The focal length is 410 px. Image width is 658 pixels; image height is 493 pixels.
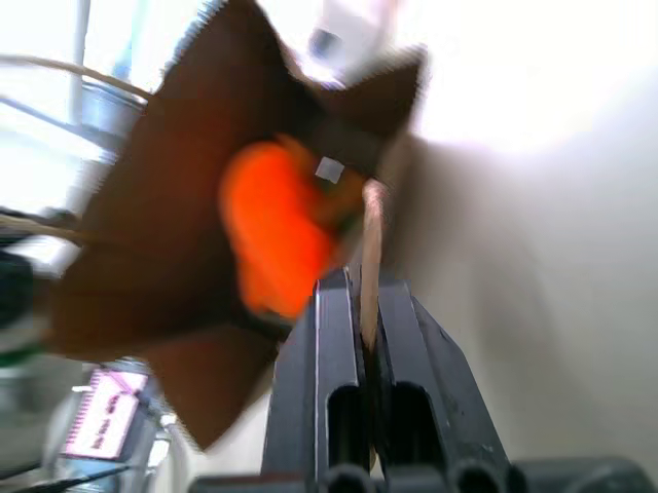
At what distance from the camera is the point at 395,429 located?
0.207 feet

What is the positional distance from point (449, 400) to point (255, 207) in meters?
0.179

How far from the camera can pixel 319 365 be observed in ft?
0.211

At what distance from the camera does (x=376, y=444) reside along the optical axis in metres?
0.064

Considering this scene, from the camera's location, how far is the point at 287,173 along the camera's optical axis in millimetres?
231

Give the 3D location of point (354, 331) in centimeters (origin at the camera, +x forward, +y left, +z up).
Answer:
(7.0, -0.5, -1.5)

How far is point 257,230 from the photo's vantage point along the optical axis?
0.723ft

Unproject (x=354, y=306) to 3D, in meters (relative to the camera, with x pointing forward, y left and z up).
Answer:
(0.076, -0.006, -0.011)

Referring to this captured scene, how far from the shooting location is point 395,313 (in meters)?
0.073

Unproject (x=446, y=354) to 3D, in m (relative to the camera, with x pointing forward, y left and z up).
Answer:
(0.067, -0.020, -0.018)

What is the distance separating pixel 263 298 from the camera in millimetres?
227

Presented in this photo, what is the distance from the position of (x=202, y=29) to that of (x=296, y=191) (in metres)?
0.096

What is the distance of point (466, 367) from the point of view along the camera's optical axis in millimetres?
66

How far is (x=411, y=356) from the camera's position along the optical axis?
65mm
